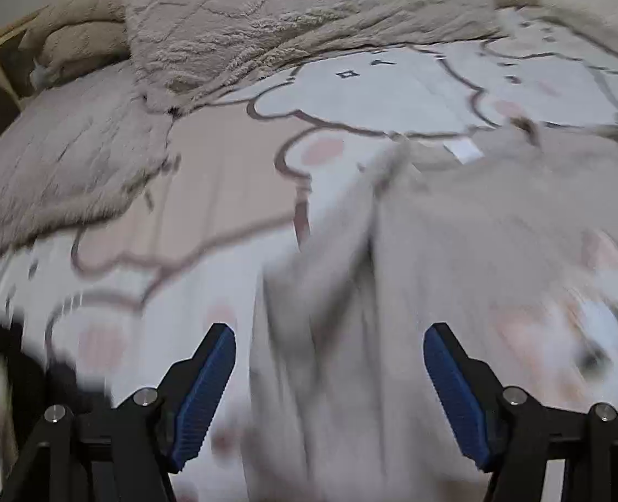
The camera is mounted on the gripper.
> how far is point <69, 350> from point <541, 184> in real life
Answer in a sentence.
The actual distance between point <541, 184> and point <69, 350> is close to 17.7 inches.
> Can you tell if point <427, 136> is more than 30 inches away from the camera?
no
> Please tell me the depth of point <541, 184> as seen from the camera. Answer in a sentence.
The camera is separated from point <541, 184> by 9.5 inches.
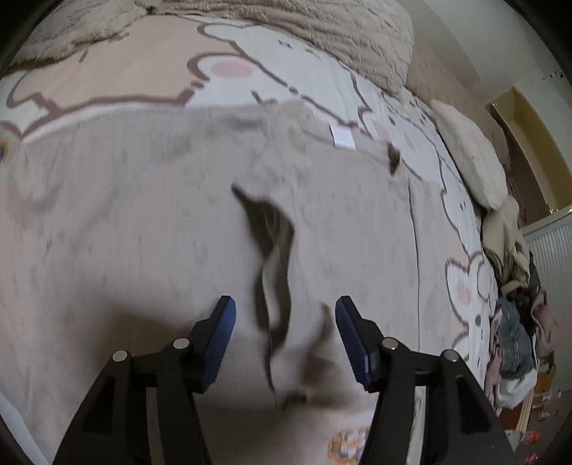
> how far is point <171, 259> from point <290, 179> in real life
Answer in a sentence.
The actual distance between point <290, 179> and point <171, 259> is close to 4.2 inches.
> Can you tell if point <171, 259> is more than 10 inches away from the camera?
no
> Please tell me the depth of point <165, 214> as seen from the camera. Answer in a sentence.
The camera is separated from point <165, 214> by 4.6 inches.
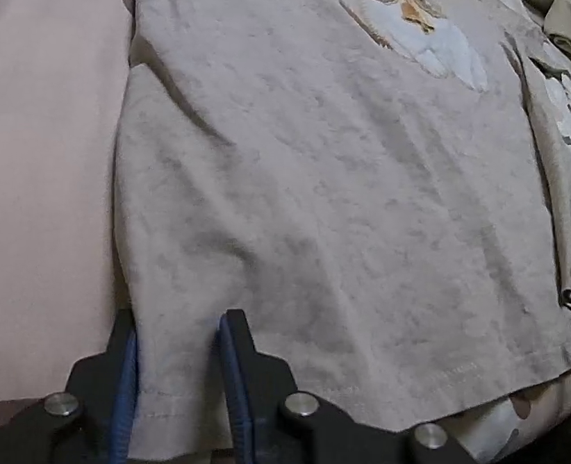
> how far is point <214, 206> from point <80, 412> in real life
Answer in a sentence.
The actual distance between point <80, 412> and point <214, 206> is close to 3.5 inches.
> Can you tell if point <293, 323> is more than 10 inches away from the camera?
no
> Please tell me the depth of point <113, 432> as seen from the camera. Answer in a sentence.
The camera is separated from point <113, 432> by 2.8 inches.
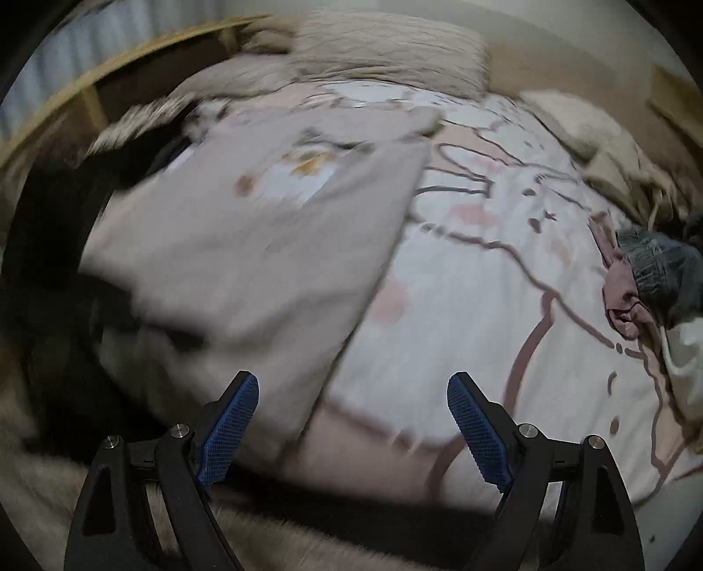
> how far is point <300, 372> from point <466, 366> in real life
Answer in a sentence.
The actual distance between point <466, 366> and point <300, 372> is close to 4.7 inches.
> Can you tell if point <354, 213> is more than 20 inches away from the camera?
no
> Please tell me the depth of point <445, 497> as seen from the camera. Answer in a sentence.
The camera is separated from point <445, 497> by 5.3 inches.
